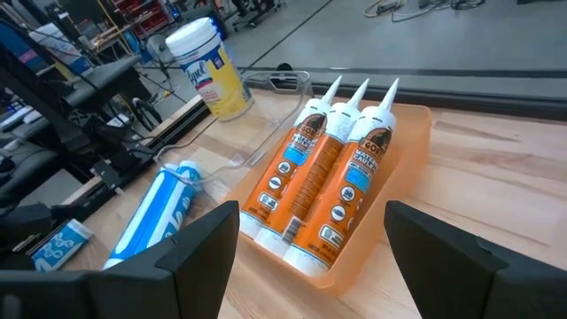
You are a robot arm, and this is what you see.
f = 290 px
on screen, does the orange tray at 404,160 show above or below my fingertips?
above
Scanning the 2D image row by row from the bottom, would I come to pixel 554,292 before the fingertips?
yes
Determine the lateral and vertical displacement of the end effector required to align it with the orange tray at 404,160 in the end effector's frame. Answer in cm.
right: 12 centimeters; down: 6 centimeters
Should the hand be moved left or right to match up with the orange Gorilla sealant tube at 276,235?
left
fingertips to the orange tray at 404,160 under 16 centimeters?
no
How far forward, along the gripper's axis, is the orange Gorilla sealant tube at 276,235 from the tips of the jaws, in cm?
~17 centimeters
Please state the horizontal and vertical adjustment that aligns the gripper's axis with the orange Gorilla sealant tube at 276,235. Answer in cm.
left: 2 centimeters; down: 14 centimeters
